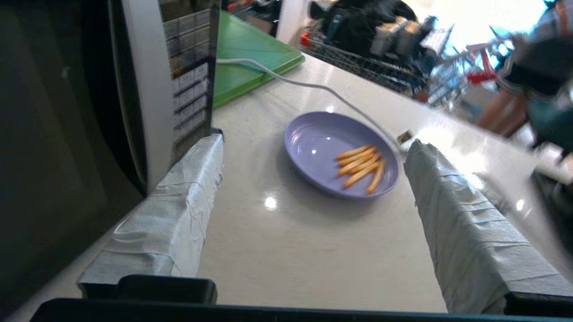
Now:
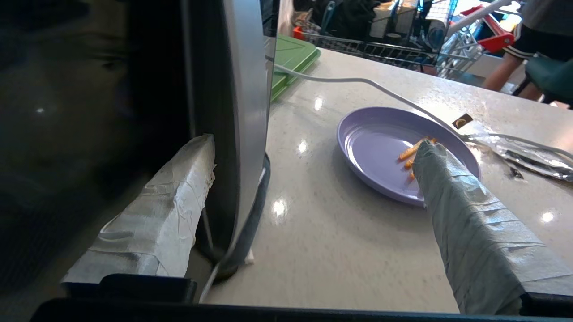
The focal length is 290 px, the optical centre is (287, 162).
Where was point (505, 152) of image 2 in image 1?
hidden
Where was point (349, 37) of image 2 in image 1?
[350, 50]
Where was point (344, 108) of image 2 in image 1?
[307, 109]
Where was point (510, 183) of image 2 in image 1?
hidden
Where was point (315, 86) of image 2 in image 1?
[291, 87]
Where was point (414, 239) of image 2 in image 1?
[321, 221]
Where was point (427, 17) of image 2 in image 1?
[422, 43]
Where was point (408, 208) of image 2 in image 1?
[328, 197]
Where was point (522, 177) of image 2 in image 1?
hidden
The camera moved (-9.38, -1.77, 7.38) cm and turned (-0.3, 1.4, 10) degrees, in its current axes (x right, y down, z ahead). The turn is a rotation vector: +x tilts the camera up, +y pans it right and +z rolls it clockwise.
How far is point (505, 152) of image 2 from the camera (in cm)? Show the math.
Same point in image 1: hidden, so can't triangulate
Depth ≈ 46.3 cm
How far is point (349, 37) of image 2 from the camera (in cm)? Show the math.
Same point in image 1: (350, 50)
Lens distortion: small
Corrected for the turn = (350, 50) rotated by (0.3, -1.4, -10) degrees = (322, 40)
Parallax in x = 322 - 349 = -27 px
Pixels from centre = 322 - 287 = 35 px
Depth = (focal length · move right - pixels from centre · move ahead) / parallax = (290 · (-9.38) - 35 · 7.38) / (-27) = (-2720.2 - 258.3) / (-27) = -2978.5 / (-27) = 110.3 cm
